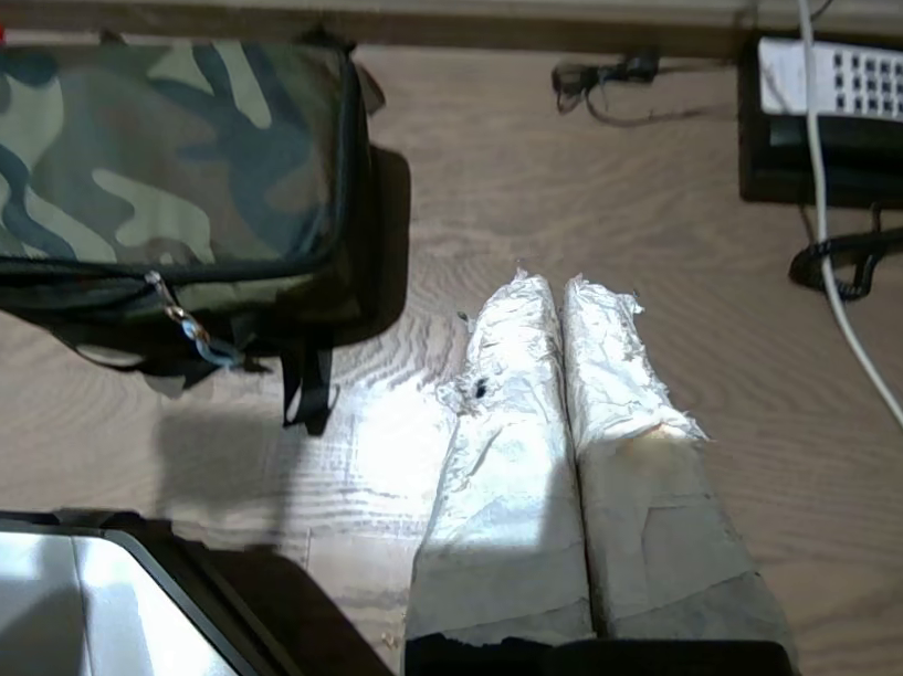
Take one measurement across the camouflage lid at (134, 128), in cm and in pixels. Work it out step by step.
True size ≈ 17.1 cm
Edge pixels: (134, 45), (134, 265)
Size in the image = 265 - 45 = 220 px
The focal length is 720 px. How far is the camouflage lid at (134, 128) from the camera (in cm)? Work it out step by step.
Distance = focal length × true size / size in the image = 720 × 17.1 / 220 = 56.0 cm
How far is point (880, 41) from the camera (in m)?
0.700
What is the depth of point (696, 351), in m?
0.673
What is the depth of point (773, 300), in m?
0.684
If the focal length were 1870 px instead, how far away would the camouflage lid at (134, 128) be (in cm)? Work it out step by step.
Distance = focal length × true size / size in the image = 1870 × 17.1 / 220 = 145.4 cm
